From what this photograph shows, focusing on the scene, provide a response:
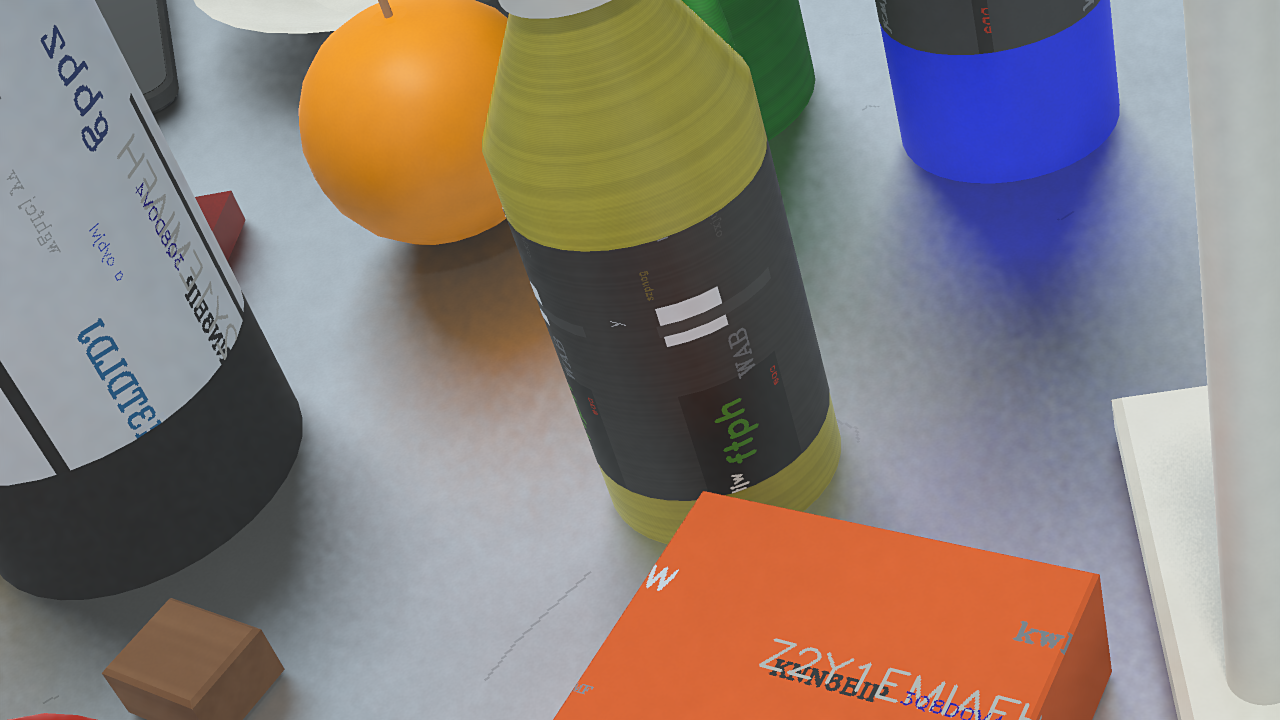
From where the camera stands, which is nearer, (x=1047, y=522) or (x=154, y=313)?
(x=1047, y=522)

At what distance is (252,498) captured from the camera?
1.398ft

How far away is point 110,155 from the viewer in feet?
1.227

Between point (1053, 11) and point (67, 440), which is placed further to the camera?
point (1053, 11)

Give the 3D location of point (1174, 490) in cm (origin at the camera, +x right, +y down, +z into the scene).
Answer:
(10.7, 2.6, 34.2)

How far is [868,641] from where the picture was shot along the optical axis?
310mm

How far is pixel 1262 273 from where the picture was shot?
0.239m

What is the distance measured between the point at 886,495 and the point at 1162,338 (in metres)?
0.076

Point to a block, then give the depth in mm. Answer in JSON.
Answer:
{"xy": [193, 666], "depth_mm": 369}

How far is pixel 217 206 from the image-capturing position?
0.530 m

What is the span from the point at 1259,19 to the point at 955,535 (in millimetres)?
170

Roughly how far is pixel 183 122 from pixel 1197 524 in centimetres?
40.2

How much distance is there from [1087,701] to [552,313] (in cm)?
12.9

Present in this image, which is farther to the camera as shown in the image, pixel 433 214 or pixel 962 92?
pixel 433 214

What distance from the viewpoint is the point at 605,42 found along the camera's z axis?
1.030 feet

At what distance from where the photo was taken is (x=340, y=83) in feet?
1.515

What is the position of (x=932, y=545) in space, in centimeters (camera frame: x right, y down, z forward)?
(5.5, 3.5, 32.3)

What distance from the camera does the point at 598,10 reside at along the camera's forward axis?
0.313 metres
